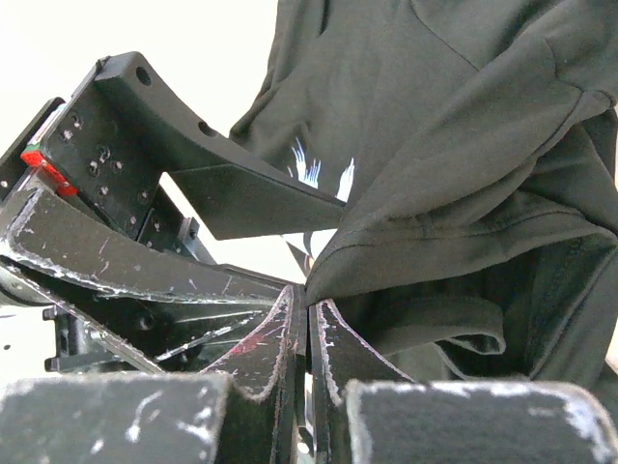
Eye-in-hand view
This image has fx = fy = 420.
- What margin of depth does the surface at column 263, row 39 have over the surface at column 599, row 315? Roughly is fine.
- ~24 centimeters
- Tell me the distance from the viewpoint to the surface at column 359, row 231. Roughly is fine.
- ~14 centimeters
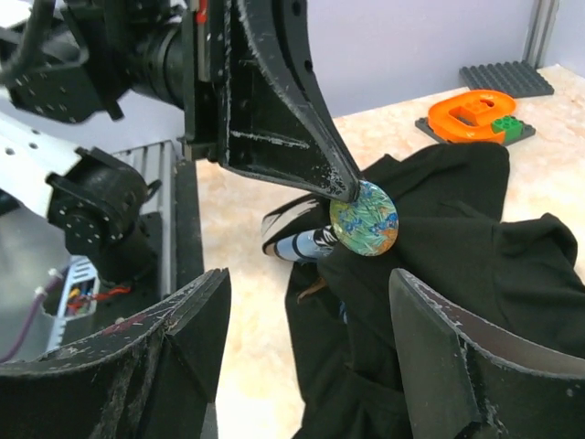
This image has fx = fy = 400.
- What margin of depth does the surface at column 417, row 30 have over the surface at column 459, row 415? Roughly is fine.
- ~62 centimeters
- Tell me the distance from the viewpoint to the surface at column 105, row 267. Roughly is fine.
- ~44 centimeters
